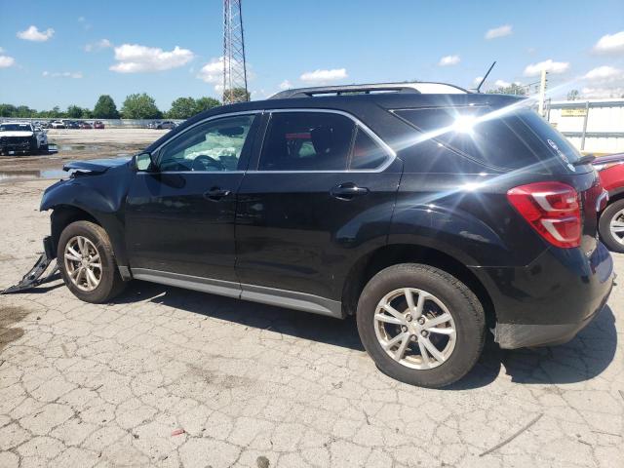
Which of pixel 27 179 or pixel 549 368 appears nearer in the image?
pixel 549 368

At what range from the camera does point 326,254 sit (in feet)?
10.3

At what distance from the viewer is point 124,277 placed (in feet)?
14.0

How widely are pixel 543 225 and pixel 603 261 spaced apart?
2.22 ft

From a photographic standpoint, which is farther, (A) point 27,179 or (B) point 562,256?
(A) point 27,179

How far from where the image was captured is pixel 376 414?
2732 millimetres

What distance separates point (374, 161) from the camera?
300 centimetres

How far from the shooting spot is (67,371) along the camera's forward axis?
3254 millimetres

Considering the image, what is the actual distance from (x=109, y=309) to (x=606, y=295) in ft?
13.1

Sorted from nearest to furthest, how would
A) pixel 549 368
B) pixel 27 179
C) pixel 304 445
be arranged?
pixel 304 445 < pixel 549 368 < pixel 27 179

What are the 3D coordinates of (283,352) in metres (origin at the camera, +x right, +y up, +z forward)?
(-0.21, -0.88, 3.51)

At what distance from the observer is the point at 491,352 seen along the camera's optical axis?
11.2 feet

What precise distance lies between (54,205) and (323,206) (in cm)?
291

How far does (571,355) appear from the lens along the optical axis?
11.0 feet

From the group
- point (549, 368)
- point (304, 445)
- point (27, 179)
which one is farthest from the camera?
point (27, 179)

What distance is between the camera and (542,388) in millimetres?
2957

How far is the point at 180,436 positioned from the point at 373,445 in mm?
1049

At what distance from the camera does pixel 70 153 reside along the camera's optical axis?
25328 mm

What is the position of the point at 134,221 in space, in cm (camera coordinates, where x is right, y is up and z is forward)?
(-153, 10, 404)

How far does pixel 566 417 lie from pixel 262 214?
88.5 inches

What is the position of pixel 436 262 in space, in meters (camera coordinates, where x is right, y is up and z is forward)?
(0.78, -0.18, 2.94)

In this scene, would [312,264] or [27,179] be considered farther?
[27,179]

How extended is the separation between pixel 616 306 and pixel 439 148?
2.61 meters
